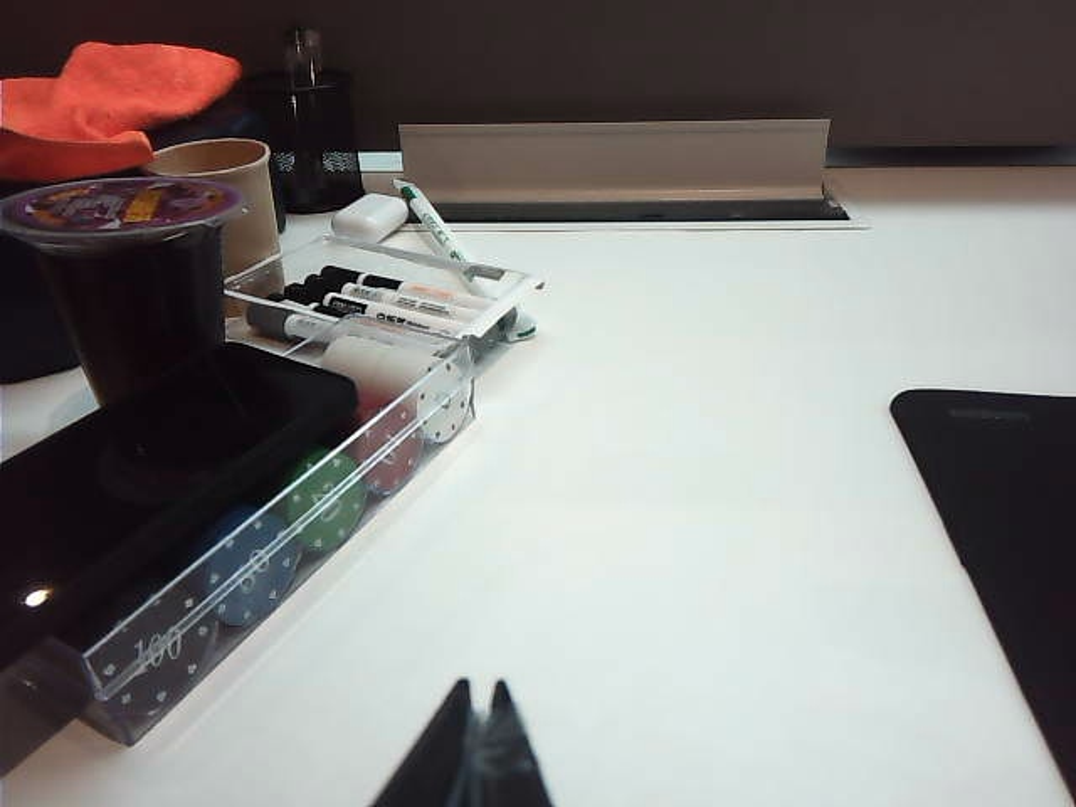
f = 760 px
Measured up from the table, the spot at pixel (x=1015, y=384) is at 0.0 centimetres.
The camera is 21.8 centimetres above the table.
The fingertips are 13.4 centimetres off the table.
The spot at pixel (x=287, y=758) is 0.0 centimetres above the table.
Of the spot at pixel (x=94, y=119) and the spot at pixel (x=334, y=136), the spot at pixel (x=334, y=136) is lower.
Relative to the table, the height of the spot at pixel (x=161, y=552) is 4.7 centimetres.
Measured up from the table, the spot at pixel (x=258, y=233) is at 5.2 centimetres.
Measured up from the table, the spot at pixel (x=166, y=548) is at 4.8 centimetres.
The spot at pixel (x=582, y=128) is 5.2 centimetres above the table.
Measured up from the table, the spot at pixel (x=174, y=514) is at 5.5 centimetres.
